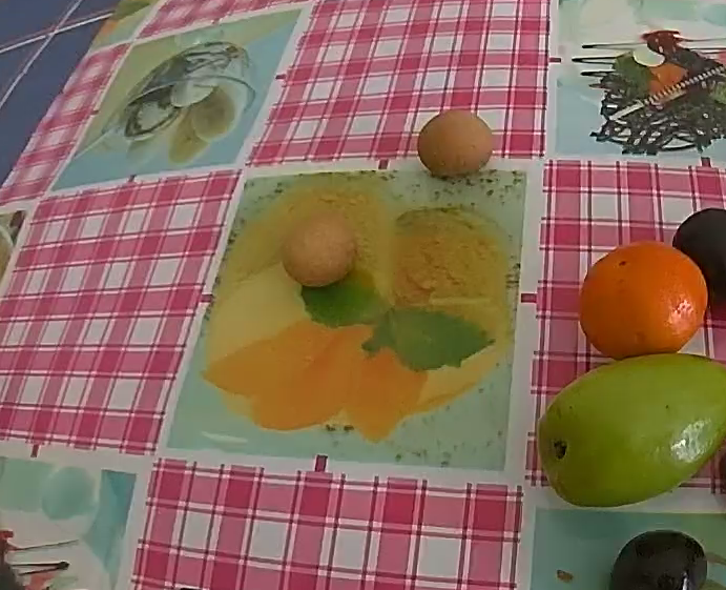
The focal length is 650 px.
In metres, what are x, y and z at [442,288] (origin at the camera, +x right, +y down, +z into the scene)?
(0.027, -0.002, 0.215)

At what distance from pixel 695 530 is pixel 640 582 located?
0.104 feet

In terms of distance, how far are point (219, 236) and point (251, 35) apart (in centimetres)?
14.0

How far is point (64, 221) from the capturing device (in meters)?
0.29

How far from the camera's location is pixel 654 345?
0.531 ft

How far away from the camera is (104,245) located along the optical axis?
275mm

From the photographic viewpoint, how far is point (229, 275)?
24.4cm

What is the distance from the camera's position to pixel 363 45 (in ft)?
0.98

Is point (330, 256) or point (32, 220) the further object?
point (32, 220)

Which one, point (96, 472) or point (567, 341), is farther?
point (96, 472)

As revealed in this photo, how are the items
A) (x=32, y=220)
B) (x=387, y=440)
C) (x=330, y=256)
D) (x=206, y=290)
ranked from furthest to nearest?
(x=32, y=220), (x=206, y=290), (x=330, y=256), (x=387, y=440)

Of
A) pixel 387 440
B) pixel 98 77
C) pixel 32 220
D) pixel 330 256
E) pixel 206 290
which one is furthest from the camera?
pixel 98 77

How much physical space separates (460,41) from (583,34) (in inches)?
2.22

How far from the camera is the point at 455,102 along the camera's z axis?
0.26 meters

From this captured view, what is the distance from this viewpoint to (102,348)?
244 millimetres

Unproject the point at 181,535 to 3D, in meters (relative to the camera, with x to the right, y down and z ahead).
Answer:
(-0.061, 0.074, 0.192)

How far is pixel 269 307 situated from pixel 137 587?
0.349 feet

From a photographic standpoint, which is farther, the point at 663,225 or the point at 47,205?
the point at 47,205

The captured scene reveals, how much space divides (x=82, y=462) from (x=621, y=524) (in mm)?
186

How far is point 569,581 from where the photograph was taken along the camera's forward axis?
0.15m

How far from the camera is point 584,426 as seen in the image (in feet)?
0.48

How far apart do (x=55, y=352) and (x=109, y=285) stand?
3.6 cm

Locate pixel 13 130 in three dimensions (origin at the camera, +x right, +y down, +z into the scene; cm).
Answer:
(-23.0, -11.3, 36.8)
